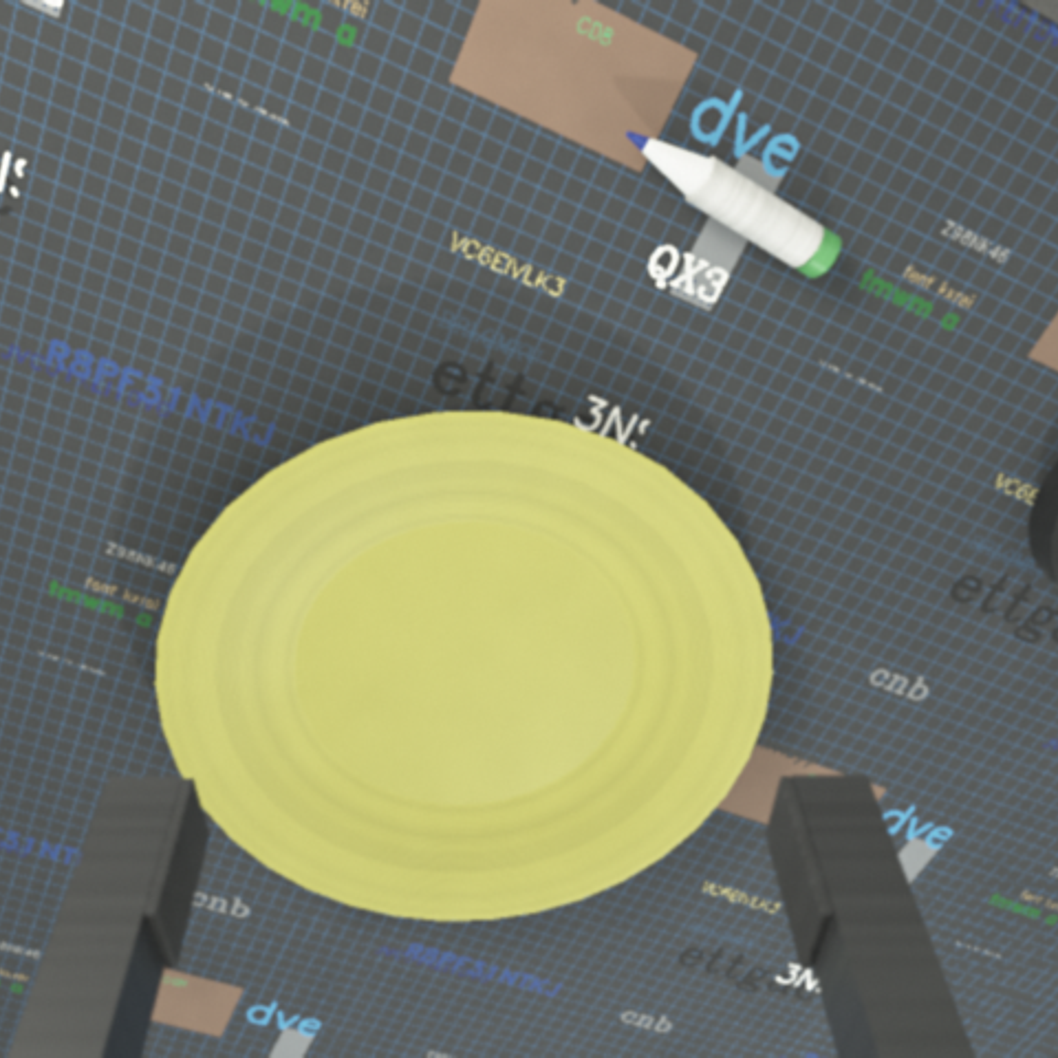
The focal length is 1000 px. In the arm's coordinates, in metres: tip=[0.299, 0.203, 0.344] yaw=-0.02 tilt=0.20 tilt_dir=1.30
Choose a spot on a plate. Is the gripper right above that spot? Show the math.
Plate: pixel (463, 666)
Going straight down, the gripper lands at: (444, 277)
Offset right in the picture ≈ 0.005 m
Offset up in the picture ≈ -0.167 m
Picture right, in the arm's axes = (cos(yaw), sin(yaw)) = (cos(-0.02), sin(-0.02)) = (1.000, -0.020)
Picture up, in the arm's axes = (-sin(yaw), cos(yaw)) = (0.020, 1.000)
Move = offset right · picture right + offset up · picture up = 0.005 · (1.000, -0.020) + (-0.167) · (0.020, 1.000) = (0.002, -0.167) m
New position = tip + move = (0.299, 0.203) + (0.002, -0.167) = (0.301, 0.036) m
Length of the move = √(0.002² + (-0.167)²) = 0.167 m
Lined up (within 0.02 m)? 0.167 ≥ 0.02, so no
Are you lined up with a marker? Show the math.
Marker: pixel (746, 206)
Going straight down, the gripper lands at: (444, 277)
Offset right in the picture ≈ 0.103 m
Offset up in the picture ≈ 0.026 m
Picture right, in the arm's axes = (cos(yaw), sin(yaw)) = (cos(-0.02), sin(-0.02)) = (1.000, -0.020)
Picture up, in the arm's axes = (-sin(yaw), cos(yaw)) = (0.020, 1.000)
Move = offset right · picture right + offset up · picture up = 0.103 · (1.000, -0.020) + 0.026 · (0.020, 1.000) = (0.104, 0.024) m
New position = tip + move = (0.299, 0.203) + (0.104, 0.024) = (0.403, 0.227) m
Length of the move = √(0.104² + 0.024²) = 0.107 m
Lined up (within 0.02 m)? 0.107 ≥ 0.02, so no
